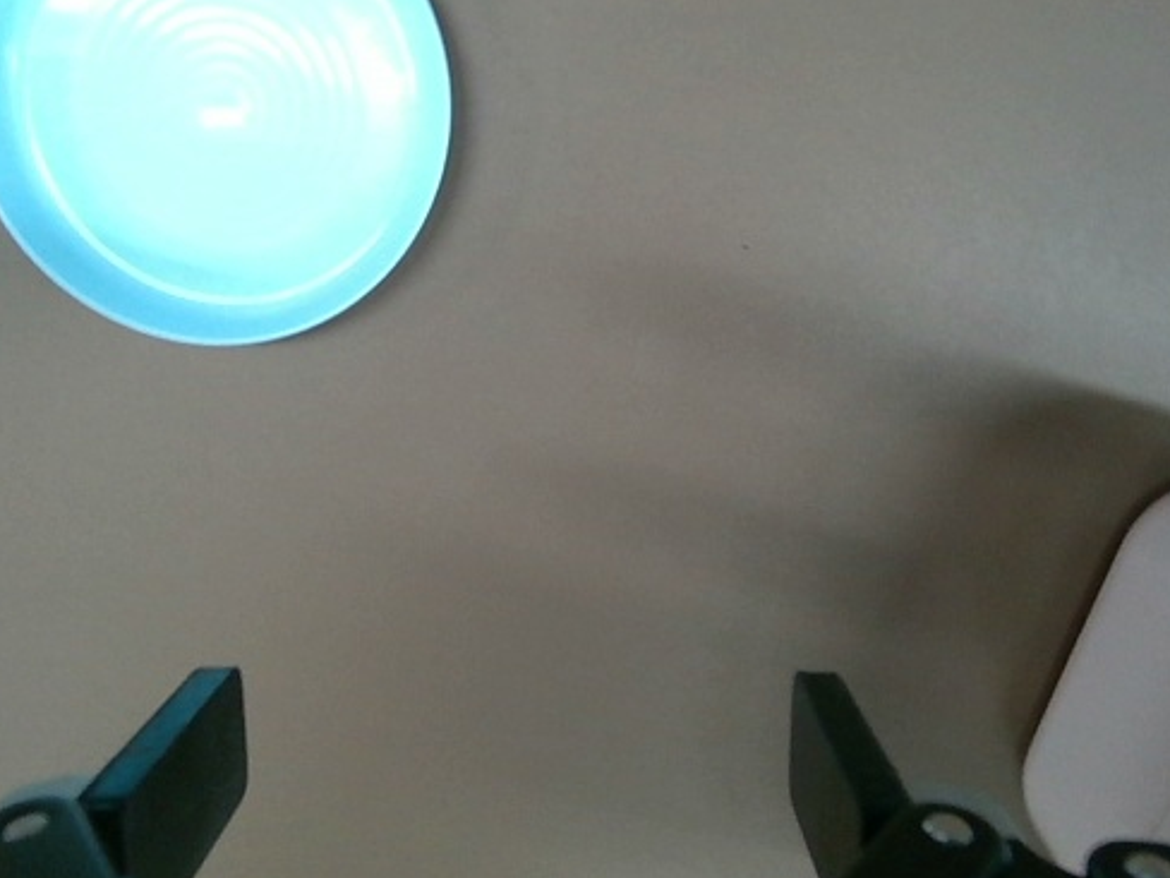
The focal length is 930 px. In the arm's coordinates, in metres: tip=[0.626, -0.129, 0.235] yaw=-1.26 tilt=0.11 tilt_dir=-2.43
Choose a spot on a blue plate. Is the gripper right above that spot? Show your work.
Blue plate: at (202, 75)
Spot straight below the gripper: (528, 415)
Offset right in the image ≈ -0.124 m
Offset up in the image ≈ 0.141 m
Image right, in the arm's axes = (cos(yaw), sin(yaw)) = (cos(-1.26), sin(-1.26)) = (0.306, -0.952)
Image up, in the arm's axes = (-sin(yaw), cos(yaw)) = (0.952, 0.306)
Move = offset right × image right + offset up × image up = -0.124 × (0.306, -0.952) + 0.141 × (0.952, 0.306) = (0.096, 0.161) m
New position = tip + move = (0.626, -0.129) + (0.096, 0.161) = (0.722, 0.032) m
Length of the move = √(0.096² + 0.161²) = 0.187 m
Lined up (within 0.02 m)? 0.187 ≥ 0.02, so no
